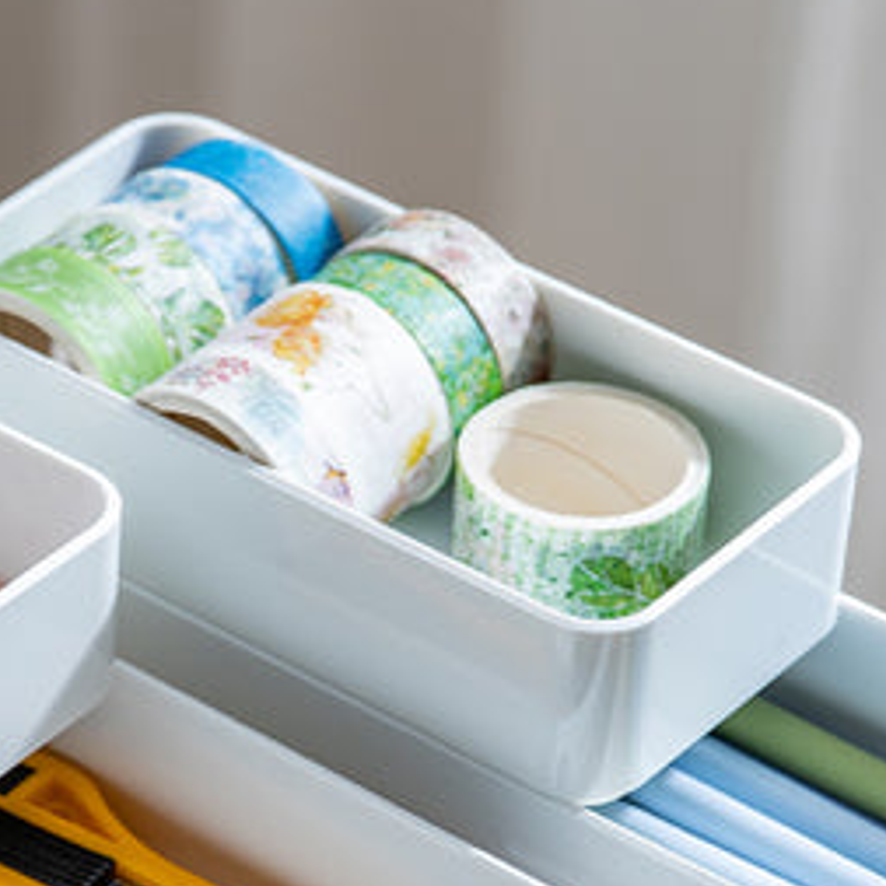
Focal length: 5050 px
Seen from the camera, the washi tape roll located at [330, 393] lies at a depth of 33.8 inches.
